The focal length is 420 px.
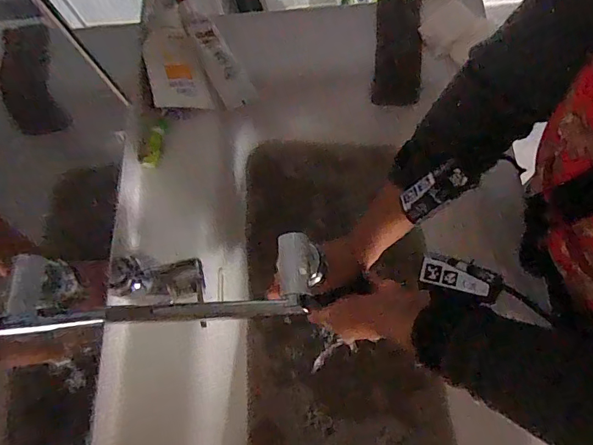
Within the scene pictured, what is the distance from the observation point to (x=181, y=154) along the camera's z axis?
0.593 m

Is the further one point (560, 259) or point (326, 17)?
point (326, 17)

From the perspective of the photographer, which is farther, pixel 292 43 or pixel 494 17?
pixel 292 43

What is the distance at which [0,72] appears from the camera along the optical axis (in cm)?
64.1

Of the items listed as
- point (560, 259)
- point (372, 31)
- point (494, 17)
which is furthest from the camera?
point (372, 31)

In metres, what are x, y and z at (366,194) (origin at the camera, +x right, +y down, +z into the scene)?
(0.110, -0.043, 0.642)

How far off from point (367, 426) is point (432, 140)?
0.367m

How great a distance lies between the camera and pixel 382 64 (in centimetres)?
59.6

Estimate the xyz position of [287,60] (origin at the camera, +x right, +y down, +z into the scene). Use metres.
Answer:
(-0.012, -0.235, 0.614)

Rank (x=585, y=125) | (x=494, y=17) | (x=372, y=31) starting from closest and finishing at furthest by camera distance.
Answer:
1. (x=585, y=125)
2. (x=494, y=17)
3. (x=372, y=31)

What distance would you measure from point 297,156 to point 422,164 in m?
0.264

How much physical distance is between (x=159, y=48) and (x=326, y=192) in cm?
30.9

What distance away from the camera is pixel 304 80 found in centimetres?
61.4

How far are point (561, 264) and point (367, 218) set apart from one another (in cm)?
22.0

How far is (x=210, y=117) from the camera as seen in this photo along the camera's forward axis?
0.599 metres

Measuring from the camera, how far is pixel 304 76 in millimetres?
614

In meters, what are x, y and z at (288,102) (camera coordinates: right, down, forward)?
(-0.010, -0.175, 0.619)

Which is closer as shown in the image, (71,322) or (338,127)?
(71,322)

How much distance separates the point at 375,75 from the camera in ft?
1.988

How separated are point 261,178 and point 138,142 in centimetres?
17.0

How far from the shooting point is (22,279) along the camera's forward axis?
1.372 feet

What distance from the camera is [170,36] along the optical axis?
24.18 inches

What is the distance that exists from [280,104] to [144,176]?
212mm
